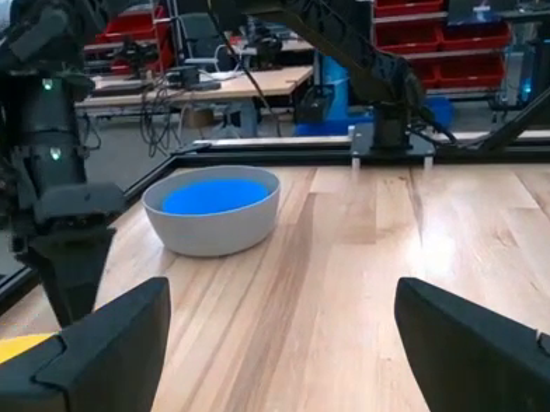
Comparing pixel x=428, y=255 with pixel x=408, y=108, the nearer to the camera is pixel x=428, y=255.
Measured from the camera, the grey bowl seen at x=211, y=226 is 463 mm away.
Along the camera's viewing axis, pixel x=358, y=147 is 735 mm out.
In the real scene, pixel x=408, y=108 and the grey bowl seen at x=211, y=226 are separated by 387 mm, point to point.
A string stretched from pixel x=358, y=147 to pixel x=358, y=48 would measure 168 mm.
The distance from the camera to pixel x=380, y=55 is 654 mm.
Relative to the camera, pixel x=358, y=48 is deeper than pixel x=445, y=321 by 530 mm.
